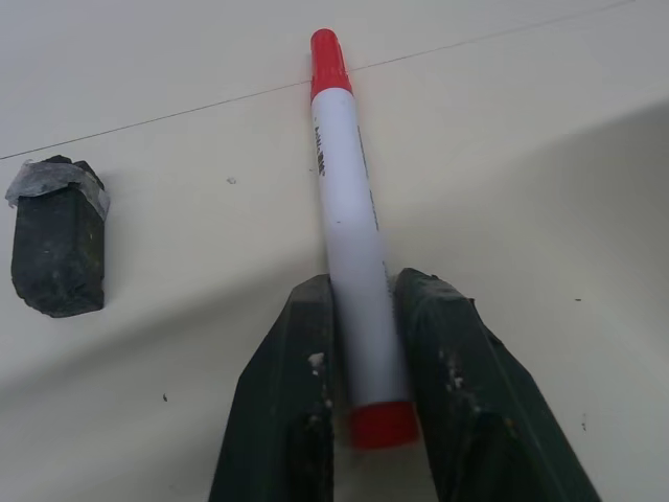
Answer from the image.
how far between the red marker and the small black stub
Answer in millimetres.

About 67 millimetres

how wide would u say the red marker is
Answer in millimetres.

About 14 millimetres

